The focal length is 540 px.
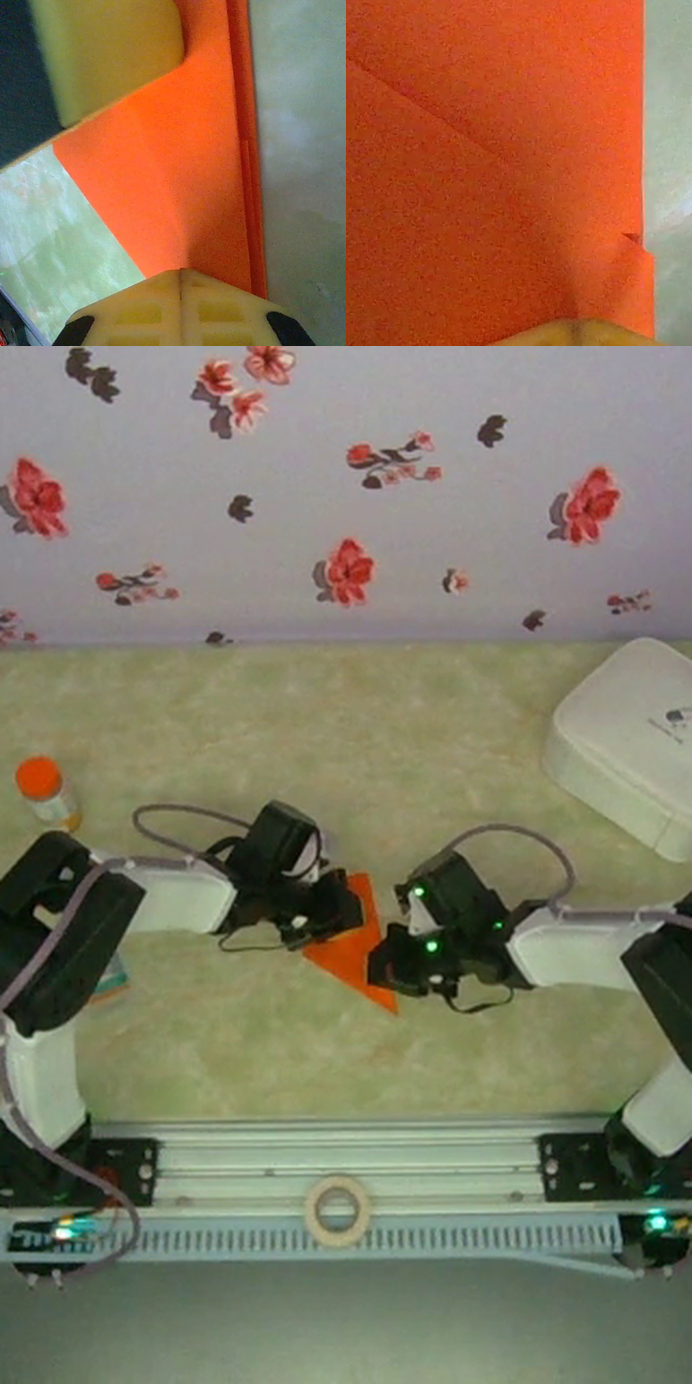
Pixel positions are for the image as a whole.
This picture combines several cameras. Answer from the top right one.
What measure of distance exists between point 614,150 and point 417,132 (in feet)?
0.113

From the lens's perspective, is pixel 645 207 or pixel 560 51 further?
pixel 645 207

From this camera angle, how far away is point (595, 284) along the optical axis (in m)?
0.091

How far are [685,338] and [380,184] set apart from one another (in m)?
0.093

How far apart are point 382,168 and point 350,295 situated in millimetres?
15

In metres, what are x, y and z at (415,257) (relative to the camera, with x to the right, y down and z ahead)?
(-0.012, 0.010, 0.068)

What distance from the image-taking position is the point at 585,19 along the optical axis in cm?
7.3

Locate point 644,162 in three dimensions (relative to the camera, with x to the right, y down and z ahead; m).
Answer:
(0.022, -0.002, 0.095)

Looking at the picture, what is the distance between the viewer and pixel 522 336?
3.32 inches

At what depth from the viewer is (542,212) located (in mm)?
78

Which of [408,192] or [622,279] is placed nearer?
[408,192]

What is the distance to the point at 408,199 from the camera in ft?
0.212

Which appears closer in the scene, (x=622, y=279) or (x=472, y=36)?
(x=472, y=36)

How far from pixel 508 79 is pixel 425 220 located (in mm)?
20

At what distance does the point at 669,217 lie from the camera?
0.346 ft

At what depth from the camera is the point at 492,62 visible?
66 mm

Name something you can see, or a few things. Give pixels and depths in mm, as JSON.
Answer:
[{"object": "sheet", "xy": [375, 160], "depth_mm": 61}, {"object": "paper", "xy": [562, 242], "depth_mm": 83}]

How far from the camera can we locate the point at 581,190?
0.271 feet
